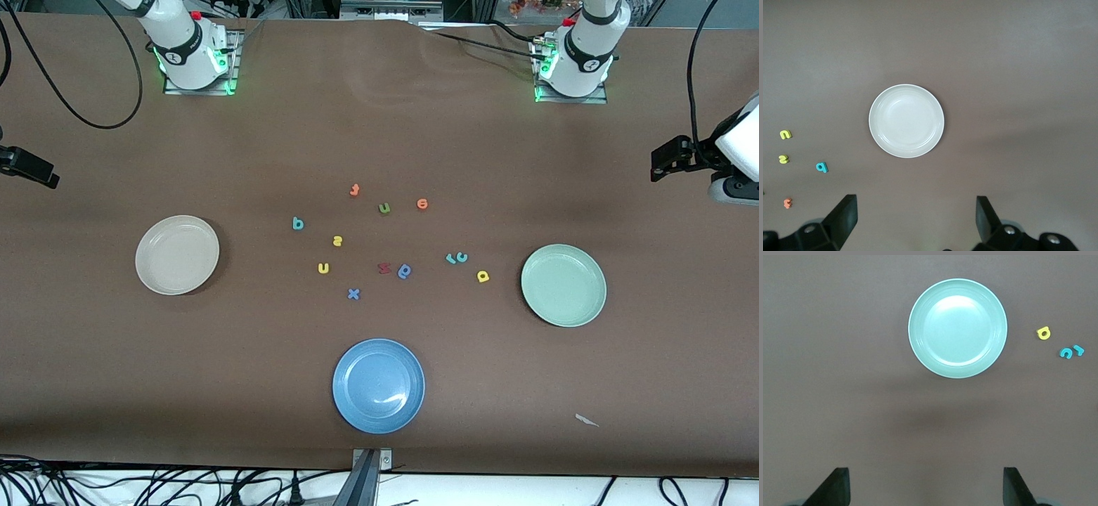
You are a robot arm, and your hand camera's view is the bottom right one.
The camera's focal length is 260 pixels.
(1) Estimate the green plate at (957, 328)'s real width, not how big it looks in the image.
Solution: The green plate at (957, 328): about 19.8 cm.
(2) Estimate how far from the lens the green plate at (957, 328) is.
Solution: I'd say 53.8 cm.
